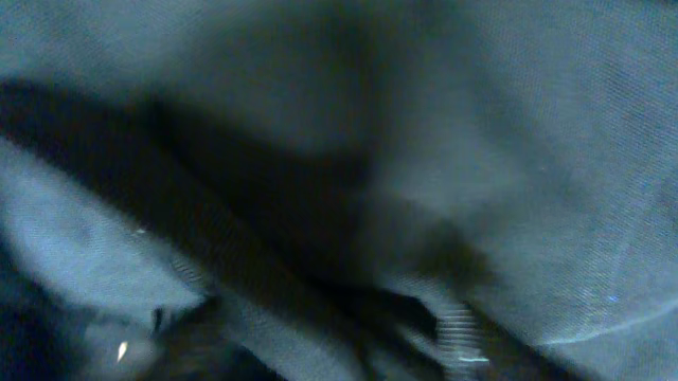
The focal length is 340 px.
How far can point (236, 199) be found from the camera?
0.116 meters

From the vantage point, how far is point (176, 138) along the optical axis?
0.371 feet

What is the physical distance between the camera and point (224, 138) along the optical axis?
113 millimetres

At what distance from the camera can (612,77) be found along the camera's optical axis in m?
0.104

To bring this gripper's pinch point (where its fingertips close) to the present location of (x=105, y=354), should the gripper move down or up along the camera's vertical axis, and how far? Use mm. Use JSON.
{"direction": "down", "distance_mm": 35}

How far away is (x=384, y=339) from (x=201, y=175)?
0.277ft

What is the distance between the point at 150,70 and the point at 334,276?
0.300 feet

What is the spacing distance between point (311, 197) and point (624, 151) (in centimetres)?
10.2

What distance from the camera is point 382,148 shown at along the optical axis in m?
0.112

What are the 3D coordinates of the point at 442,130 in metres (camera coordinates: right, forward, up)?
(0.034, 0.110, 0.019)

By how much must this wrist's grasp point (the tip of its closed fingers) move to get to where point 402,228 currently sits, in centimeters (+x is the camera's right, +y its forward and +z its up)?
(2.3, 2.3, 2.1)

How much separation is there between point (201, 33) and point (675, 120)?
146mm

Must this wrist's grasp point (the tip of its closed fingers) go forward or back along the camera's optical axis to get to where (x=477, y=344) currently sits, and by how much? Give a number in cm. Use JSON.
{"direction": "back", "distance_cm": 1.7}

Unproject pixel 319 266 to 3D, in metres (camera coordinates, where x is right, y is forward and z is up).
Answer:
(-0.006, 0.119, -0.027)

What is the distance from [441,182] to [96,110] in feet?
0.380

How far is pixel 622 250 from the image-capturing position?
112 mm

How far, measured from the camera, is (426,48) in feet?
0.350

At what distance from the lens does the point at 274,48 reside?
107 mm

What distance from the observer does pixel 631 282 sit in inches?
4.46

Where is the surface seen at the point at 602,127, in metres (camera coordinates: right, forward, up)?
(0.085, 0.108, 0.020)

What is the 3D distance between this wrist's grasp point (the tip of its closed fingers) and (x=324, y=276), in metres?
0.026

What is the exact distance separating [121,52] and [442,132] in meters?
0.107
